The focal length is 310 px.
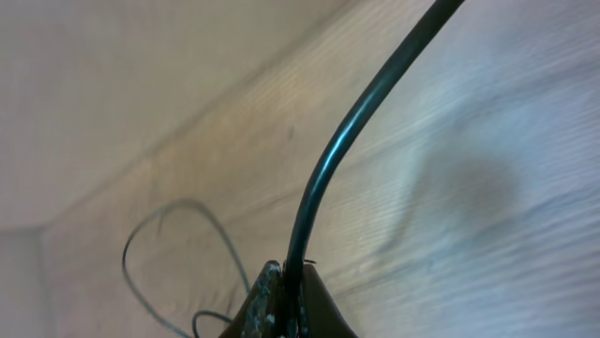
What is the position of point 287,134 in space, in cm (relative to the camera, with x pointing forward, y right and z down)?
(38.2, -1.2, -4.1)

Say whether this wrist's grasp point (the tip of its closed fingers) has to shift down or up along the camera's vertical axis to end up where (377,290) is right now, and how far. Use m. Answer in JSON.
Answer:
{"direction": "down", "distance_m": 0.096}

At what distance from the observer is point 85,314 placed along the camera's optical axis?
0.614 meters

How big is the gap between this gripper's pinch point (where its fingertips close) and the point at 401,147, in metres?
0.248

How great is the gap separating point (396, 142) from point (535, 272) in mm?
164

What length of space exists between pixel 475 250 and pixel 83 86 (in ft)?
1.375

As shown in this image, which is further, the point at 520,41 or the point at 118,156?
the point at 118,156

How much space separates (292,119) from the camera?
1.241ft

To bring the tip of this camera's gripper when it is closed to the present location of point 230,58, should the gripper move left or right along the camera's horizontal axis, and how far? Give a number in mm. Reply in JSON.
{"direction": "left", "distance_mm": 78}

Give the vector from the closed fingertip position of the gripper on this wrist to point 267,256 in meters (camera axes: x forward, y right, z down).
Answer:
(0.298, -0.038, 0.080)

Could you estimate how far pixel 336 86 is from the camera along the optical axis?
35.0cm

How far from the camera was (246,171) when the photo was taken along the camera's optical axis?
1.356ft

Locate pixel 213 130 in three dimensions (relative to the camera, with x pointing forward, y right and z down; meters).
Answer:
(0.446, -0.123, -0.055)

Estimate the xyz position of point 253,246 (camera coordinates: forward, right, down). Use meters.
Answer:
(0.405, -0.058, 0.105)

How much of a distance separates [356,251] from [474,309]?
12.0cm

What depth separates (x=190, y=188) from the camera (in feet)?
1.531

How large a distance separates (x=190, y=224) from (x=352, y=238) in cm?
26.0

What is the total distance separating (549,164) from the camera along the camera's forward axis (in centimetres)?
25.1

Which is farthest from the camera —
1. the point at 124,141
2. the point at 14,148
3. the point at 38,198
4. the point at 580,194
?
the point at 38,198

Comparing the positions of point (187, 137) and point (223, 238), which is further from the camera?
point (187, 137)

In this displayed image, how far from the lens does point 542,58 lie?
255 millimetres

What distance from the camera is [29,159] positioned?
406mm

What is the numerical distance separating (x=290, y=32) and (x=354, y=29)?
2.86 inches

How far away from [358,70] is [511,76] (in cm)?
14.3

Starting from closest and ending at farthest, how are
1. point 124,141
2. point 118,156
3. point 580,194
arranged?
1. point 580,194
2. point 124,141
3. point 118,156

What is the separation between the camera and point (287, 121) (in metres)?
0.382

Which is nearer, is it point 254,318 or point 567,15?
point 254,318
